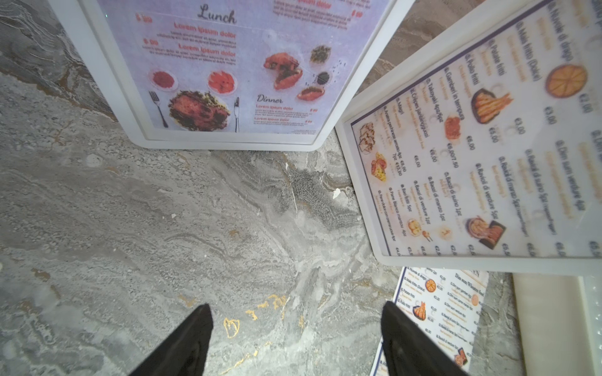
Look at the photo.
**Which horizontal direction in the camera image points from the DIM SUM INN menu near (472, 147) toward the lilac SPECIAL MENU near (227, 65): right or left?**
Left

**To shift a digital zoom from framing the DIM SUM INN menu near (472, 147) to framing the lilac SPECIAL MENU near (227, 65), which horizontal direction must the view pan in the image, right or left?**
Left

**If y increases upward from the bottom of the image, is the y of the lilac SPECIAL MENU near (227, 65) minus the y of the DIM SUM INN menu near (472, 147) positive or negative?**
Positive

